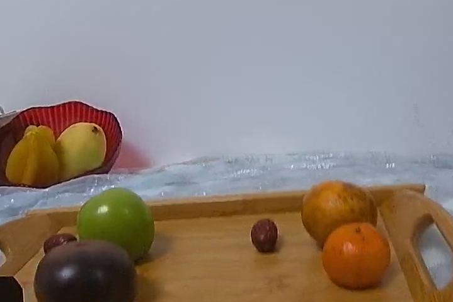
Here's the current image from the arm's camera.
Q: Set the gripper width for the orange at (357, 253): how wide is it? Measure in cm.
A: 4.2 cm.
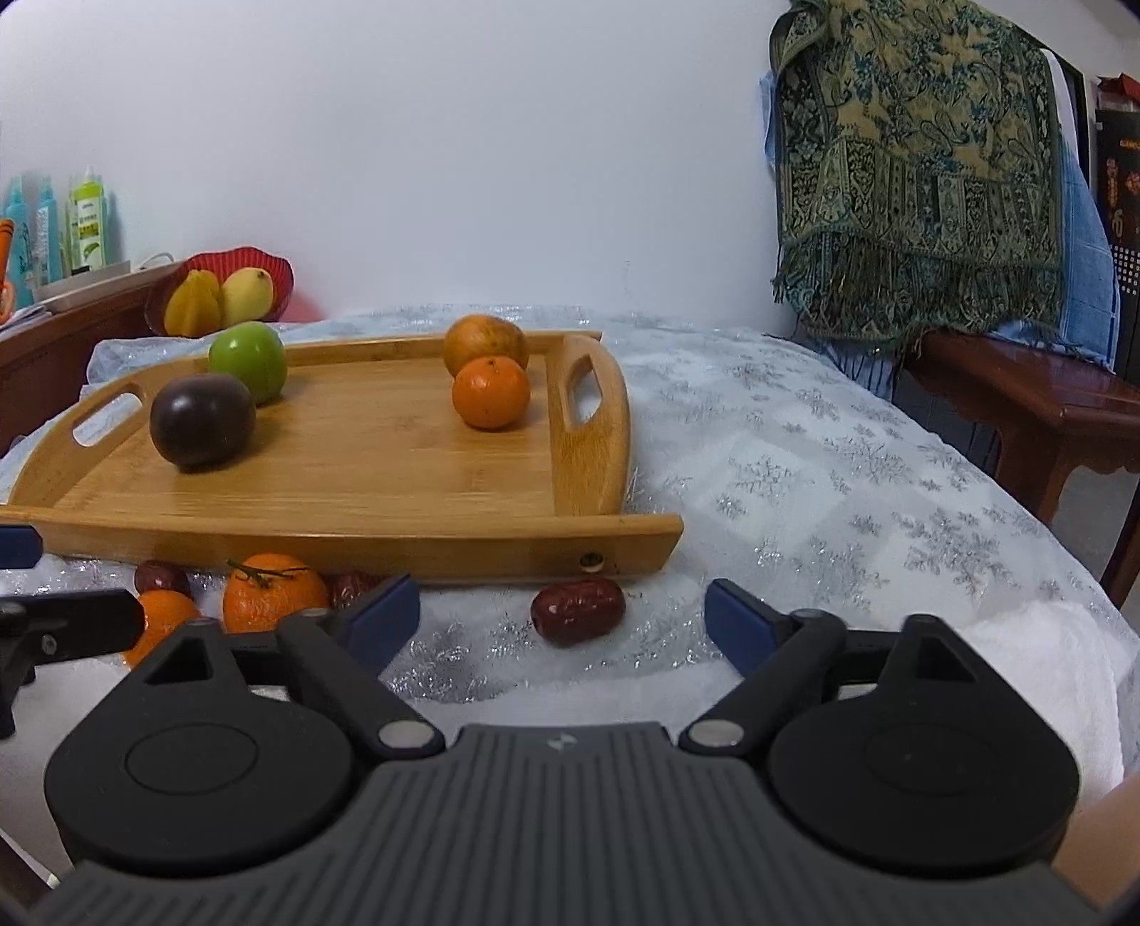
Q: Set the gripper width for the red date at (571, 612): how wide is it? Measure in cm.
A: 2.1 cm.
